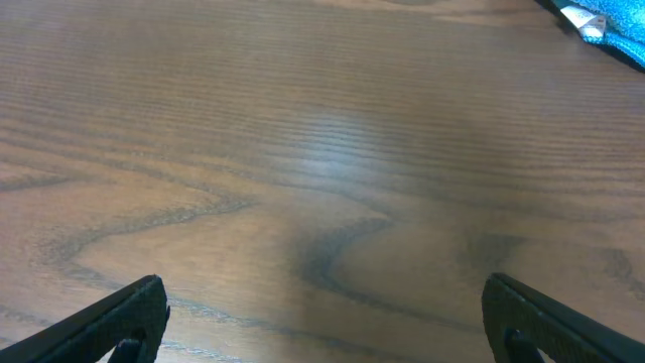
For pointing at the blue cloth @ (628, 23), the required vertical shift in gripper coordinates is up.
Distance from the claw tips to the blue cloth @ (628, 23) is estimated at 29cm.
